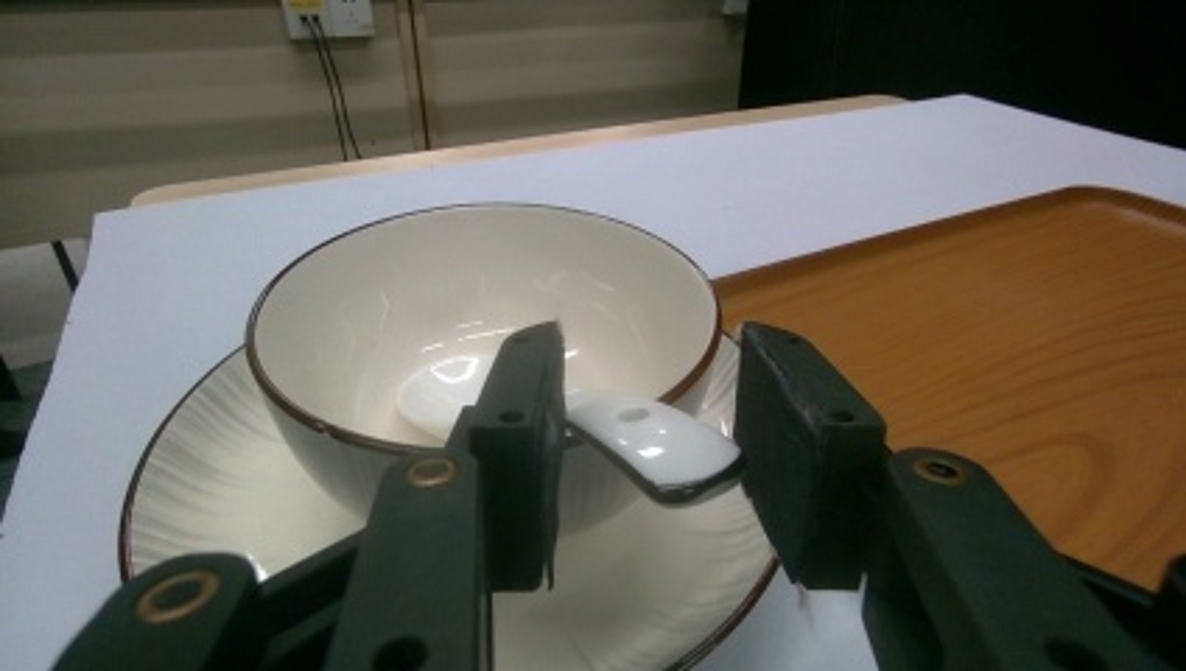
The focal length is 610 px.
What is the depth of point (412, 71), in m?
1.345
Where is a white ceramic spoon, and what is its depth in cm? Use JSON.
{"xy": [672, 454], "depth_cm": 8.1}
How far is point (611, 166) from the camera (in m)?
0.438
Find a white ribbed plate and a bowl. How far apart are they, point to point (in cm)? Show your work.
White ribbed plate: pixel (664, 568), depth ≈ 16.2 cm
Bowl: pixel (393, 308), depth ≈ 19.1 cm
Difference in the image plane ≈ 10.9 cm
Depth difference = 19.1 - 16.2 = 2.9 cm
Straight-line distance = √(difference in the image plane² + depth difference²) = √(10.9² + 2.9²) = 11.3 cm
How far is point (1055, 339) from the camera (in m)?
0.269
